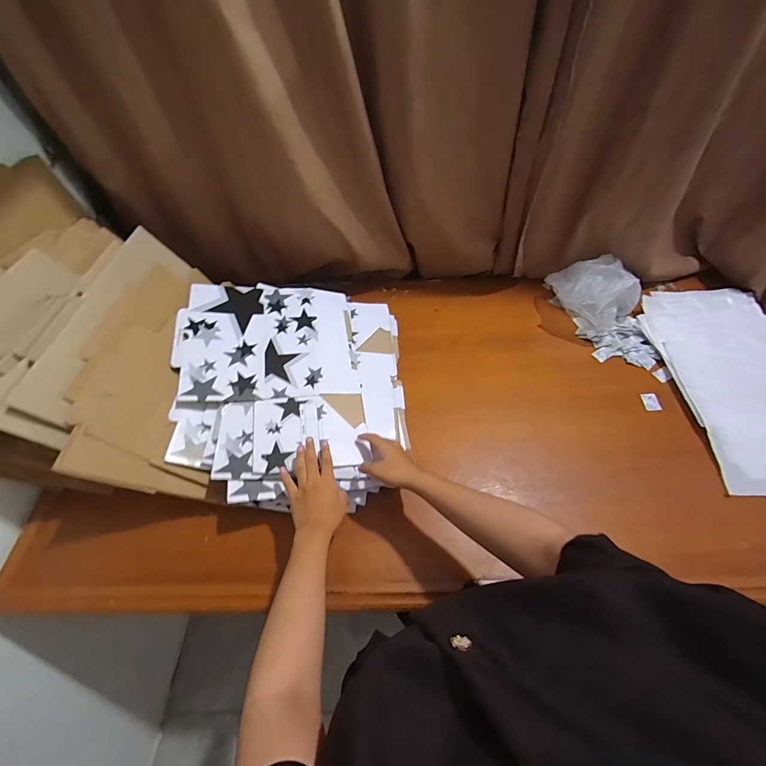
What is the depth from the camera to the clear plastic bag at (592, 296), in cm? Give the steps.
Edges: (568, 266), (611, 330)
Real size across the line of sight ≈ 18.7 cm
Apparent size = sqrt((611 - 568)^2 + (330 - 266)^2) = 77 px
Focal length ≈ 360 px
Distance from the camera = focal length * real size / apparent size = 360 * 18.7 / 77 = 87.4 cm
